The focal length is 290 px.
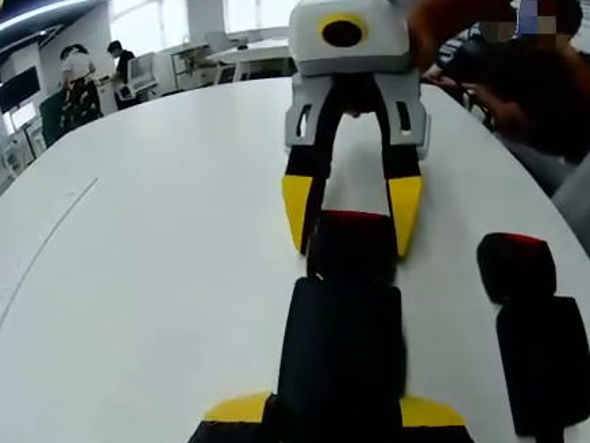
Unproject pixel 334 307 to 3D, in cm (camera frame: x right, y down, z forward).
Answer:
(1.6, 3.6, 11.4)

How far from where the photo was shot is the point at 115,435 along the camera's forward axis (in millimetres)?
98

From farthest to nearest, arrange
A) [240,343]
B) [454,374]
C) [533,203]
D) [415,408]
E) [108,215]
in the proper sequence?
1. [108,215]
2. [533,203]
3. [240,343]
4. [454,374]
5. [415,408]

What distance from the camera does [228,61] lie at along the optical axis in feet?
5.33

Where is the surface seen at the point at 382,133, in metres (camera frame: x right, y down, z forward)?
(0.058, -0.062, 0.183)

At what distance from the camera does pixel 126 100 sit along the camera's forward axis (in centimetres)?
295.0

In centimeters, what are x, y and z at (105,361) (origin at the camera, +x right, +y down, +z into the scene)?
(-12.1, 7.9, 13.3)

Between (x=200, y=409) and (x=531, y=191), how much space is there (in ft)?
1.14

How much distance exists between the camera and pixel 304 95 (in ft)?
0.63

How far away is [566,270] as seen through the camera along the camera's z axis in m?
0.15

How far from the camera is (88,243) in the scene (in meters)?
0.22

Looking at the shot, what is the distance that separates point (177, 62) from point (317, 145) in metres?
4.29

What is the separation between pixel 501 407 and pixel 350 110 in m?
0.23

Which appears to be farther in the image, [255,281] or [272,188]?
[272,188]

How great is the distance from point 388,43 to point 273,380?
0.20m

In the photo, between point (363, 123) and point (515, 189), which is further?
point (363, 123)

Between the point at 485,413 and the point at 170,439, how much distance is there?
157mm

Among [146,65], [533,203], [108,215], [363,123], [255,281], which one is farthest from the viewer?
[146,65]

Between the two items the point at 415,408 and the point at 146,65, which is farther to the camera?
the point at 146,65

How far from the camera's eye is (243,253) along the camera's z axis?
191 mm

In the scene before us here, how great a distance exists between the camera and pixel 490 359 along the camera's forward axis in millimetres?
112

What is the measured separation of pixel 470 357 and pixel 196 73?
4.33 meters

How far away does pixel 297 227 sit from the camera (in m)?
0.18
